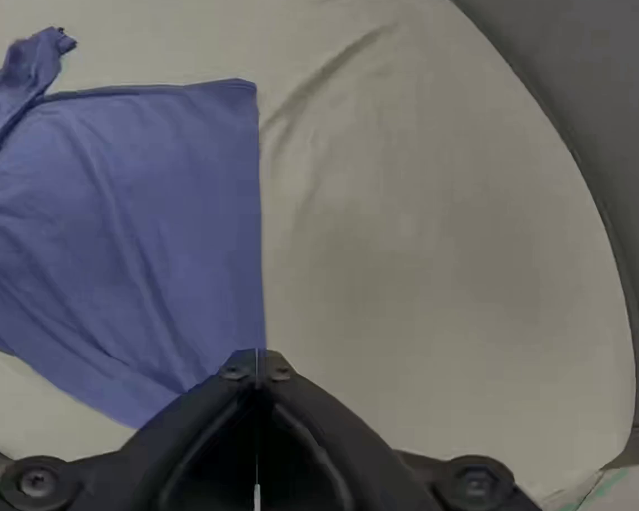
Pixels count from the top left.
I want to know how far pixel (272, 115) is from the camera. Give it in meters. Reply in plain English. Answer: Roughly 0.338 meters.
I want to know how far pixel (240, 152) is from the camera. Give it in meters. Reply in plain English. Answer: Roughly 0.303 meters.
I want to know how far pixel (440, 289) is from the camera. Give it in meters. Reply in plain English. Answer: Roughly 0.281 meters.
